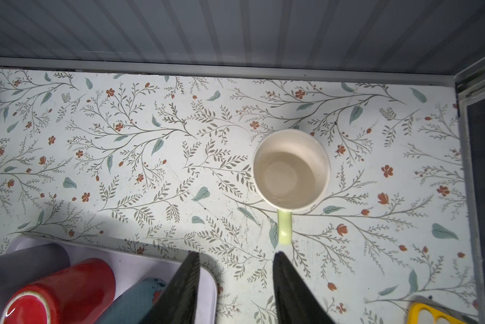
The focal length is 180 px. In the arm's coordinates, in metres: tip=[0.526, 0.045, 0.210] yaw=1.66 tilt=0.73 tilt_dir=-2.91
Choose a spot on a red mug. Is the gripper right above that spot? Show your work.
Red mug: pixel (69, 297)
Where the gripper would land: (250, 226)
Gap right in the image ≈ -0.223 m
Gap up in the image ≈ -0.074 m
Image right, in the arm's axes = (cos(yaw), sin(yaw)) = (cos(1.66), sin(1.66)) = (-0.089, 0.996)
Image up, in the arm's axes = (-sin(yaw), cos(yaw)) = (-0.996, -0.089)
Move = gap right * image right + gap up * image up = -0.223 * (-0.089, 0.996) + (-0.074) * (-0.996, -0.089) = (0.094, -0.216) m
Target = tip + move = (0.526, 0.045) + (0.094, -0.216) = (0.620, -0.171) m
Length of the move = sqrt(0.094^2 + (-0.216)^2) = 0.236 m
Lined up (within 0.02 m)? 0.236 >= 0.02, so no
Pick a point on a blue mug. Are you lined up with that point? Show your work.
Blue mug: pixel (130, 307)
Where the gripper would land: (250, 226)
Gap right in the image ≈ -0.143 m
Gap up in the image ≈ -0.083 m
Image right, in the arm's axes = (cos(yaw), sin(yaw)) = (cos(1.66), sin(1.66)) = (-0.089, 0.996)
Image up, in the arm's axes = (-sin(yaw), cos(yaw)) = (-0.996, -0.089)
Move = gap right * image right + gap up * image up = -0.143 * (-0.089, 0.996) + (-0.083) * (-0.996, -0.089) = (0.095, -0.135) m
Target = tip + move = (0.526, 0.045) + (0.095, -0.135) = (0.621, -0.090) m
Length of the move = sqrt(0.095^2 + (-0.135)^2) = 0.165 m
Lined up (within 0.02 m)? 0.165 >= 0.02, so no
